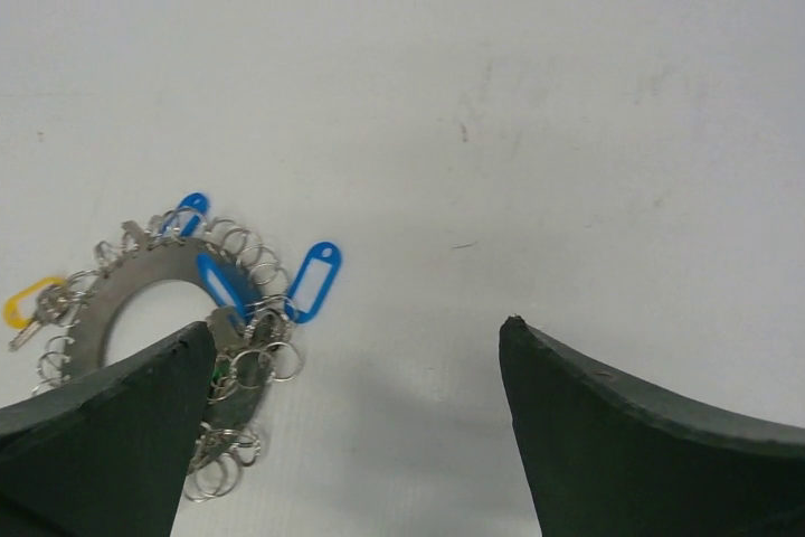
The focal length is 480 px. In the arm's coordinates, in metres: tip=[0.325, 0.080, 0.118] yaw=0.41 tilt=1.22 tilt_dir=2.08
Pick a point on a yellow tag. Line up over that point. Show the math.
Yellow tag: at (15, 319)
Spot straight below the gripper: (413, 370)
Gap right in the picture ≈ -0.271 m
Gap up in the picture ≈ 0.044 m
Picture right, in the arm's axes = (cos(yaw), sin(yaw)) = (cos(0.41), sin(0.41)) = (0.917, 0.399)
Picture up, in the arm's axes = (-sin(yaw), cos(yaw)) = (-0.399, 0.917)
Move = gap right × picture right + gap up × picture up = -0.271 × (0.917, 0.399) + 0.044 × (-0.399, 0.917) = (-0.266, -0.068) m
Goal = tip + move = (0.325, 0.080) + (-0.266, -0.068) = (0.059, 0.012) m
Length of the move = √((-0.266)² + (-0.068)²) = 0.275 m
Lined up before moving (within 0.02 m)? 0.275 ≥ 0.02, so no
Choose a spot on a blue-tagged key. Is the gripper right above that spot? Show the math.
Blue-tagged key: at (321, 265)
Spot straight below the gripper: (413, 370)
Gap right in the picture ≈ -0.051 m
Gap up in the picture ≈ 0.060 m
Picture right, in the arm's axes = (cos(yaw), sin(yaw)) = (cos(0.41), sin(0.41)) = (0.917, 0.399)
Picture up, in the arm's axes = (-sin(yaw), cos(yaw)) = (-0.399, 0.917)
Move = gap right × picture right + gap up × picture up = -0.051 × (0.917, 0.399) + 0.060 × (-0.399, 0.917) = (-0.071, 0.035) m
Goal = tip + move = (0.325, 0.080) + (-0.071, 0.035) = (0.254, 0.115) m
Length of the move = √((-0.071)² + 0.035²) = 0.079 m
Lined up (within 0.02 m)? 0.079 ≥ 0.02, so no
